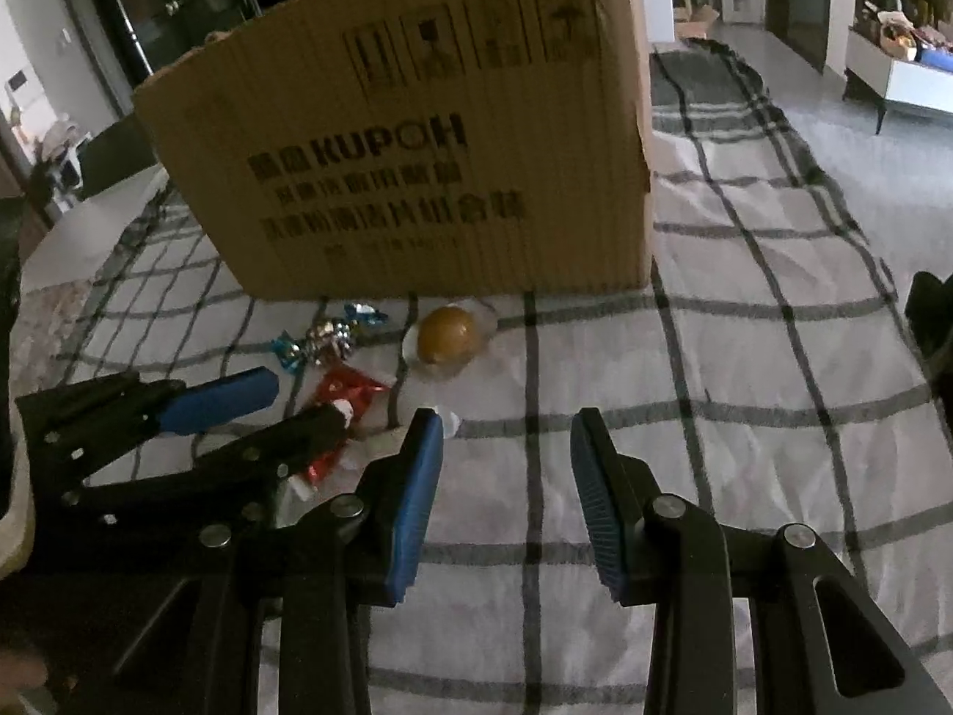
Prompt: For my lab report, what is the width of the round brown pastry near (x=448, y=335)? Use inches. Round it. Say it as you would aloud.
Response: one inch

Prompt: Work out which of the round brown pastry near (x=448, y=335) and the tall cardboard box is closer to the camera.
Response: the tall cardboard box

